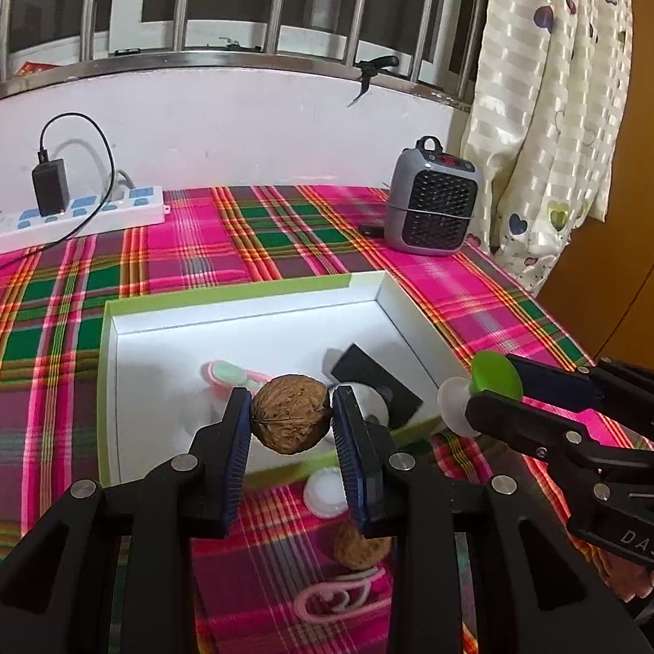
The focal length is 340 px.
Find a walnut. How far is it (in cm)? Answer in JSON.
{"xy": [289, 414], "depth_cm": 10.8}
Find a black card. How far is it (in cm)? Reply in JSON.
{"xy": [374, 378], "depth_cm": 22.2}
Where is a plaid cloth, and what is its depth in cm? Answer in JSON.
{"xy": [15, 378], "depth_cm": 20.0}
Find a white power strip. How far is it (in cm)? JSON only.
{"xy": [76, 215], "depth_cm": 35.1}
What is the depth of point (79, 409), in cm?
19.6
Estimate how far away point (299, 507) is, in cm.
17.0
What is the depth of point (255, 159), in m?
0.51
